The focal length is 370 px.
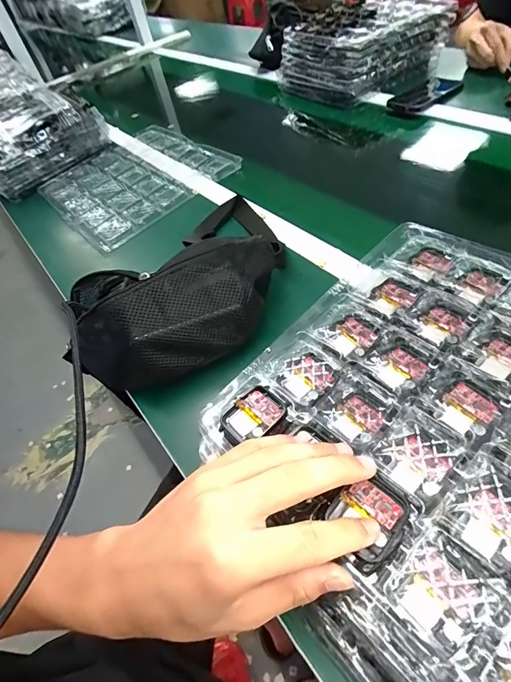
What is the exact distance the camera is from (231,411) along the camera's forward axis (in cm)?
28.1

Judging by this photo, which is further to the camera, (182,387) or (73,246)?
(73,246)

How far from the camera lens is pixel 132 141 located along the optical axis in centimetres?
86.7

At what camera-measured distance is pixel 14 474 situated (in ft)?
3.917

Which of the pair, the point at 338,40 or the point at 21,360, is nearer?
the point at 338,40

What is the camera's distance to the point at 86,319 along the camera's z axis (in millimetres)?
410

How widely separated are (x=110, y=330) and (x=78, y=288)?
6.8cm

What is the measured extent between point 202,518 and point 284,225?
19.49 inches

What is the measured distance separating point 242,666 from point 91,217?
0.992 meters

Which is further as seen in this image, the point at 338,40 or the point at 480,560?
the point at 338,40

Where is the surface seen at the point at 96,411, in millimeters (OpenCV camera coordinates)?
(-557, 246, 1307)

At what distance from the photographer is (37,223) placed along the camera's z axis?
0.766m

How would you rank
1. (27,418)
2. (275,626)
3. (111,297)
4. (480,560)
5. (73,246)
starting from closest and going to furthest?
1. (480,560)
2. (111,297)
3. (73,246)
4. (275,626)
5. (27,418)

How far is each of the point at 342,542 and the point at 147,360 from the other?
0.919 feet

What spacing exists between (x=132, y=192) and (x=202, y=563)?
2.317 feet

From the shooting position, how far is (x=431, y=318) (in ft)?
1.019

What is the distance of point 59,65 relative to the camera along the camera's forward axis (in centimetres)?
165.2

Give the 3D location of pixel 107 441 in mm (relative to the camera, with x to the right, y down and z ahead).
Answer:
(-480, 327, 1207)

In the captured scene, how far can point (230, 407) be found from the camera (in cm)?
28.3

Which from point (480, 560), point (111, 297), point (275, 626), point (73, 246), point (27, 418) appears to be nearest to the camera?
point (480, 560)

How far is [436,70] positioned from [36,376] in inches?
63.90

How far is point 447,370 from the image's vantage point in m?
0.273

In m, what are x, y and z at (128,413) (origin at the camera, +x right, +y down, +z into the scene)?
(-0.434, 0.247, 1.272)
